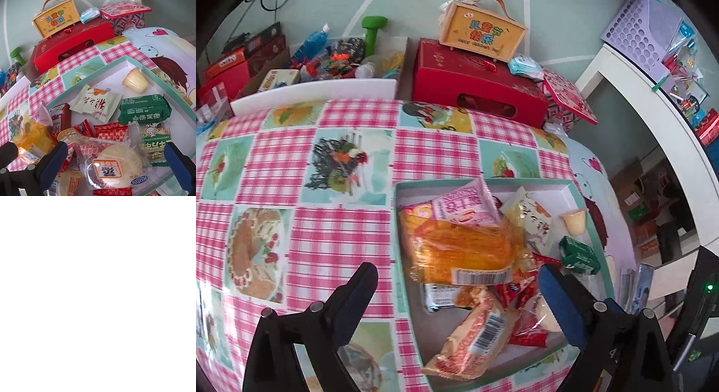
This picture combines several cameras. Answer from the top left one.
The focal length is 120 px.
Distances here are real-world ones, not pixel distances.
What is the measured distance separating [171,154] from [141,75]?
0.497ft

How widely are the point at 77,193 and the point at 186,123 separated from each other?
221 millimetres

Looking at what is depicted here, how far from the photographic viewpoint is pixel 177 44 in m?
0.257

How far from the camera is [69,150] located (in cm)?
14.5

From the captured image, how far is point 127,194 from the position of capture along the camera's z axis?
0.121m

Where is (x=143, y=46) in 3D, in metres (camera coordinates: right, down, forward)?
(0.121, -0.146, 0.284)

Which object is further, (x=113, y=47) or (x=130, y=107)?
(x=113, y=47)

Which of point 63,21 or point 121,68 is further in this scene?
point 63,21

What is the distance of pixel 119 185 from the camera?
4.16 inches

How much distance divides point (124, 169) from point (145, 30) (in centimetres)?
41.2

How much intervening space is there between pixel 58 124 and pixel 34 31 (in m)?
0.595

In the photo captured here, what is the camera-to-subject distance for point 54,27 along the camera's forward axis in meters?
0.463

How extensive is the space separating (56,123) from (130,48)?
265 millimetres

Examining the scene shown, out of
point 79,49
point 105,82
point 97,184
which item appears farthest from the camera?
point 79,49

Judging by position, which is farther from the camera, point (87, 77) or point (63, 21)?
point (63, 21)

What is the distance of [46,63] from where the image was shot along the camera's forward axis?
41.6 cm

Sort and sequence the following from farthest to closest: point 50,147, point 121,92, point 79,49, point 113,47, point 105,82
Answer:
point 79,49
point 113,47
point 105,82
point 121,92
point 50,147

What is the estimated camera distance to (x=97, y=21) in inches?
16.74

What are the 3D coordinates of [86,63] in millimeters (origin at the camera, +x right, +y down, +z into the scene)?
(-33, -91, 306)

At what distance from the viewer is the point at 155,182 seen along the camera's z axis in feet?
0.397

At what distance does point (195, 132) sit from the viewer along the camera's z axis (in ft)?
0.434

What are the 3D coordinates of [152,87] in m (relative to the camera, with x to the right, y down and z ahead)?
(0.103, -0.022, 0.204)
